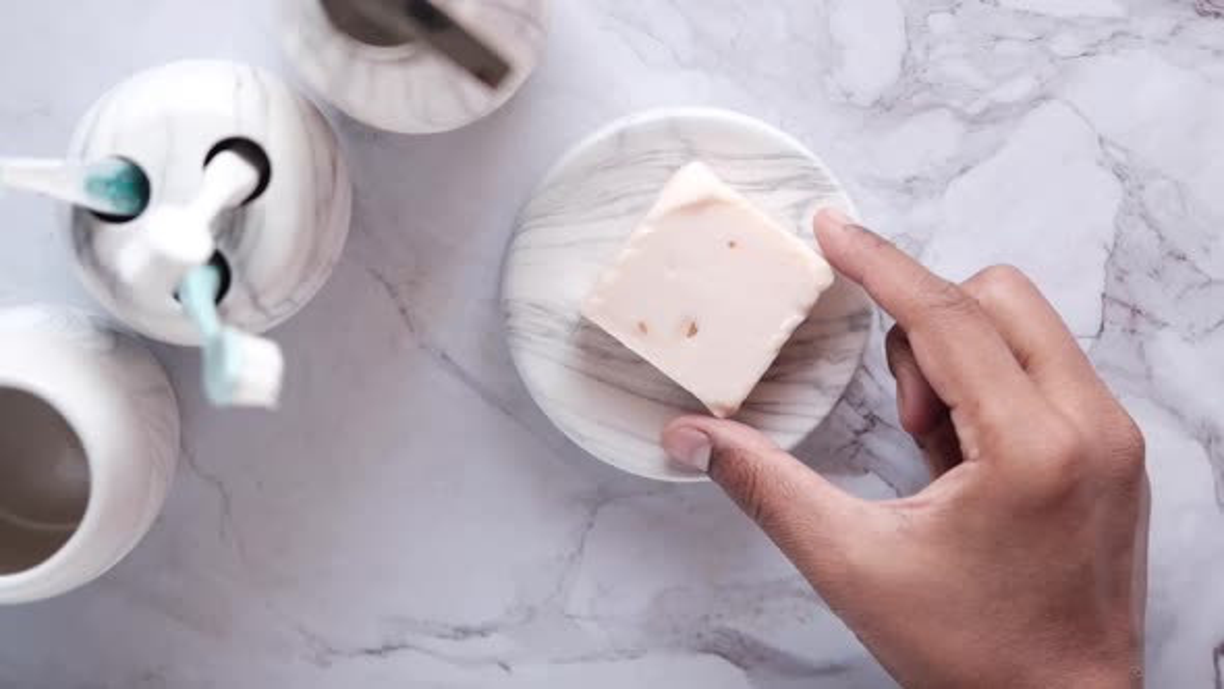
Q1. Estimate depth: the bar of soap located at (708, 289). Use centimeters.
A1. 54.8

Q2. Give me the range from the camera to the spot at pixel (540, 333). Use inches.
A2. 22.6

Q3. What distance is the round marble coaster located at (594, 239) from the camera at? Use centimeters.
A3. 57.1

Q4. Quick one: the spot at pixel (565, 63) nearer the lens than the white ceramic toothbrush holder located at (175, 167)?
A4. No

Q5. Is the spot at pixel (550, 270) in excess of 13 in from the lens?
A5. Yes

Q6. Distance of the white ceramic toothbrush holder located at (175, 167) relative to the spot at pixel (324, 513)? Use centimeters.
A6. 14.6

